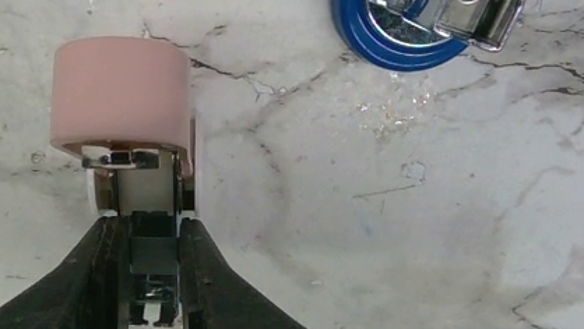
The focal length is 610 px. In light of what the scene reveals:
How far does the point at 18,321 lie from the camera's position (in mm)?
79

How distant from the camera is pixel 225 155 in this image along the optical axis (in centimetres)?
16.5

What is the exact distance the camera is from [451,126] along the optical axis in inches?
6.73

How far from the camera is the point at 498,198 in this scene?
0.182 meters

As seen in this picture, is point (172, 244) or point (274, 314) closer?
point (274, 314)

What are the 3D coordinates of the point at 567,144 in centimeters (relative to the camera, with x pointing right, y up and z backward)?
(7.2, 0.6, -17.8)

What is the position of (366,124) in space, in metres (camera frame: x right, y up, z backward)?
(0.019, 0.011, -0.167)

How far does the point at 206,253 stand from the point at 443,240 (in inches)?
3.65

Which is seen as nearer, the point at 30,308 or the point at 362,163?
the point at 30,308

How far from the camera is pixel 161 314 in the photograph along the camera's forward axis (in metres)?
0.156

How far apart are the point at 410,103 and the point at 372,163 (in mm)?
19

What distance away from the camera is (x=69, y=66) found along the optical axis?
0.085m

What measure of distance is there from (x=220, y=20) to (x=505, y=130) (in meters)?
0.082

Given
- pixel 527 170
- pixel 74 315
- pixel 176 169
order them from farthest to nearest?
pixel 527 170 > pixel 176 169 > pixel 74 315

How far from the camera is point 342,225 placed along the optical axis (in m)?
0.179

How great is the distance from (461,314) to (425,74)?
79mm

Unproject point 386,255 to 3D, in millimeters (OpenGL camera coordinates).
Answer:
(26, -27, -185)

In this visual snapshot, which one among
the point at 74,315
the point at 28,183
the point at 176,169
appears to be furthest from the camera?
the point at 28,183

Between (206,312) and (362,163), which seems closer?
(206,312)

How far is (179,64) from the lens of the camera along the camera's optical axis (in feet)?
0.297

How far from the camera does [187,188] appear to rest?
14.7cm

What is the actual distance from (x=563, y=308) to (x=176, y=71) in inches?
6.31

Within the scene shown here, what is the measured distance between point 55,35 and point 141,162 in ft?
0.224
